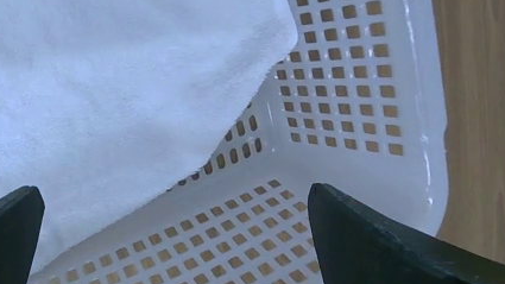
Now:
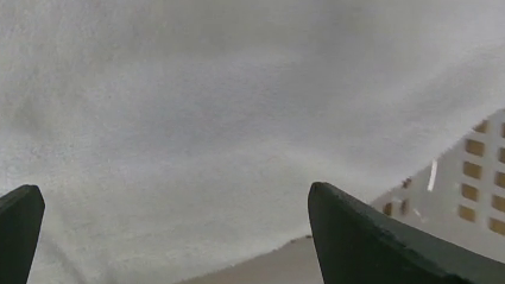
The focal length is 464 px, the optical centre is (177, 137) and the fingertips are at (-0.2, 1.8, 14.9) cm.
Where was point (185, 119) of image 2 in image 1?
[81, 110]
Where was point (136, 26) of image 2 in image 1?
[30, 55]
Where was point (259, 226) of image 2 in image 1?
[152, 174]
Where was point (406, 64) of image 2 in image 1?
[213, 44]
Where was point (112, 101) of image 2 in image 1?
[27, 106]
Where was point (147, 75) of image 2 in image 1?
[46, 85]
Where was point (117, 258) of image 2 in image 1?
[57, 218]
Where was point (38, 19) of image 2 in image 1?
out of view
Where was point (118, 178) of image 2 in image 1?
[44, 160]
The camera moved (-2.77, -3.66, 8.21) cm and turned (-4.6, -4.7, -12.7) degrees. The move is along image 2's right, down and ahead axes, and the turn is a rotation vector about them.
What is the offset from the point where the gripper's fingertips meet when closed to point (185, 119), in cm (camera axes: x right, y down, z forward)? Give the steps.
Match in image 1: (81, 110)
Lens distortion: small
With the camera's turn undone = (81, 110) rotated by (4.6, 4.7, 12.7) degrees = (131, 57)
Disparity in y = 57 - 119 = -62 px
Pixels from centre = 57 - 137 = -80 px
Depth = (focal length * move down - pixels from centre * move ahead) / disparity = (464 * (-3.66) - (-80) * 8.21) / (-62) = (-1698.24 - (-656.8)) / (-62) = -1041.44 / (-62) = 16.8 cm
Right of the camera = (x - centre x) * depth / focal length = (185 - 177) * 16.8 / 464 = 0.3 cm
Down from the camera = (y - centre y) * depth / focal length = (119 - 137) * 16.8 / 464 = -0.7 cm
Offset = (right, down, depth) - fingertips = (0.3, -0.7, 16.8) - (-0.2, 1.8, 14.9) = (0.5, -2.5, 1.9) cm
Between the fingers? no
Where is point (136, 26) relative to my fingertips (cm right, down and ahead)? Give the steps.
Match in image 1: (30, 55)
Lens distortion: small
With the camera's turn undone = (30, 55) rotated by (4.6, 4.7, 12.7) degrees = (94, -8)
Disparity in x = 94 - 136 = -42 px
Pixels from centre = 94 - 177 = -83 px
Depth = (focal length * move right - pixels from centre * move ahead) / disparity = (464 * (-2.77) - (-83) * 8.21) / (-42) = (-1285.28 - (-681.43)) / (-42) = -603.85 / (-42) = 14.4 cm
Right of the camera = (x - centre x) * depth / focal length = (136 - 177) * 14.4 / 464 = -1.3 cm
Down from the camera = (y - centre y) * depth / focal length = (26 - 137) * 14.4 / 464 = -3.4 cm
Offset = (right, down, depth) - fingertips = (-1.3, -3.4, 14.4) - (-0.2, 1.8, 14.9) = (-1.1, -5.2, -0.5) cm
Between the fingers? no
